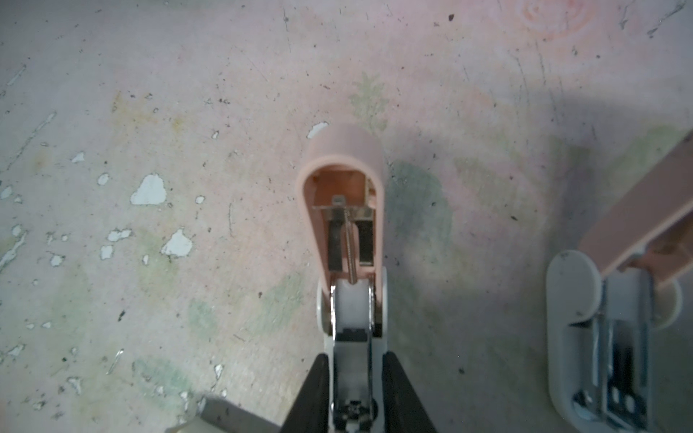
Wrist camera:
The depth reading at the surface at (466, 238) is 11.7 centimeters.
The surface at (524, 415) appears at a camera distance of 10.3 centimeters.
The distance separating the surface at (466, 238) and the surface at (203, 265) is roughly 13.4 centimeters.
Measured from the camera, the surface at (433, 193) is 12.2 centimeters away.
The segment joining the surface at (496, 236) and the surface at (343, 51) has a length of 12.6 centimeters.
